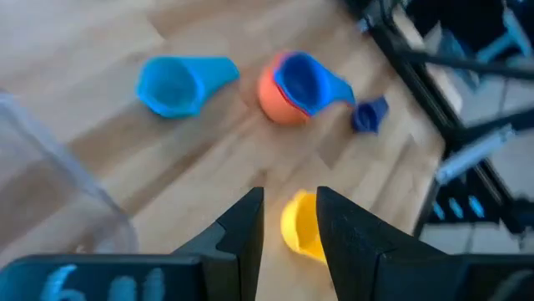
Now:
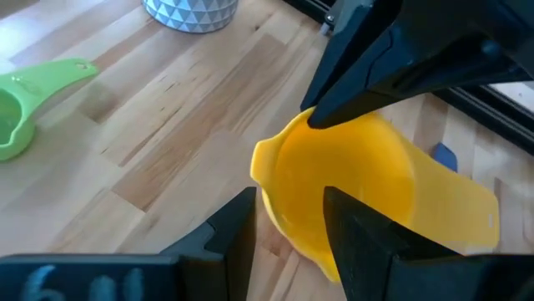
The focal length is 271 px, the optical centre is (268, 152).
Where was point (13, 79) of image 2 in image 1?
out of view
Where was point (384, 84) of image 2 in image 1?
moved
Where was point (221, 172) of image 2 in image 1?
[224, 40]
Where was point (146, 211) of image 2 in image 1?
[165, 38]
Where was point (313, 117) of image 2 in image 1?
moved
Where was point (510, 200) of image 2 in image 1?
[413, 152]
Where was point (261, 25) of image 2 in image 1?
out of view
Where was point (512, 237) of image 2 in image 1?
[405, 172]
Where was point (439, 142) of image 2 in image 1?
[381, 95]
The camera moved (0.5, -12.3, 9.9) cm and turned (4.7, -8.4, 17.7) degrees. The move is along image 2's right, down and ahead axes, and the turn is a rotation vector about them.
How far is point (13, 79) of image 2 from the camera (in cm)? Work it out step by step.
Match in image 1: out of view, so can't triangulate
Depth: about 22.7 cm
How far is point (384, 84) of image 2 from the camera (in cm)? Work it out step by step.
Match in image 1: it moved, so can't triangulate
Depth: about 9.2 cm
